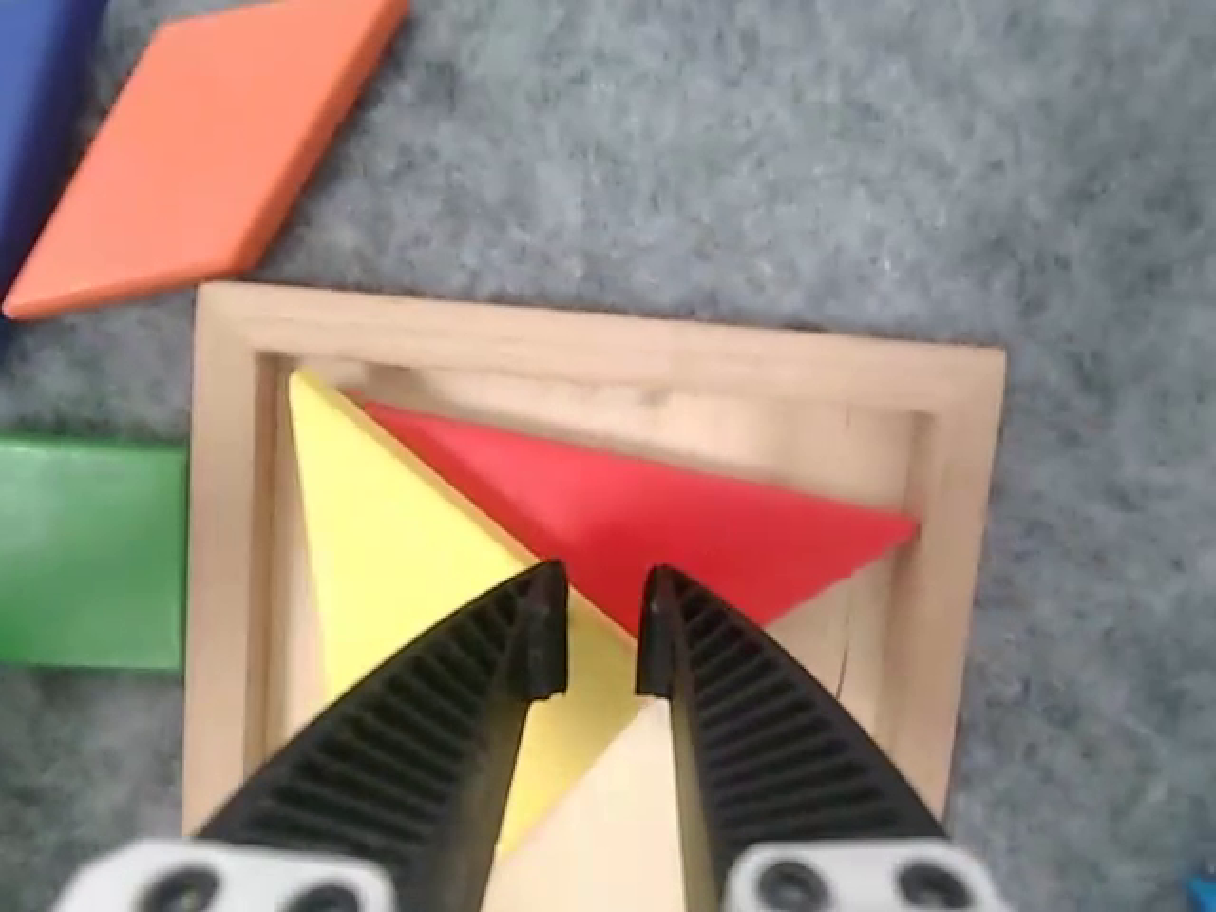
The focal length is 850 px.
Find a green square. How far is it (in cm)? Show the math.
Position in the image: (90, 508)
Edge pixels: (88, 665), (95, 441)
Size in pixels = √((95 − 88)² + (665 − 441)²) = 224 px
Real size ≈ 3.5 cm
Distance = focal length × real size ÷ size in pixels = 850 × 3.5 ÷ 224 = 13.3 cm
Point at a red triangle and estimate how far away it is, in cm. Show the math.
Position in the image: (614, 513)
Edge pixels: (609, 614), (642, 458)
Size in pixels = √((642 − 609)² + (614 − 458)²) = 159 px
Real size ≈ 2.5 cm
Distance = focal length × real size ÷ size in pixels = 850 × 2.5 ÷ 159 = 13.4 cm
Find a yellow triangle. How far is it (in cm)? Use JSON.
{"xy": [403, 550], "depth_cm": 12.6}
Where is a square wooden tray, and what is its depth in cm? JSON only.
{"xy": [880, 422], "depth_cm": 13.5}
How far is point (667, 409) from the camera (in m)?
0.134
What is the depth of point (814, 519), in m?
0.130
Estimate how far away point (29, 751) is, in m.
0.145
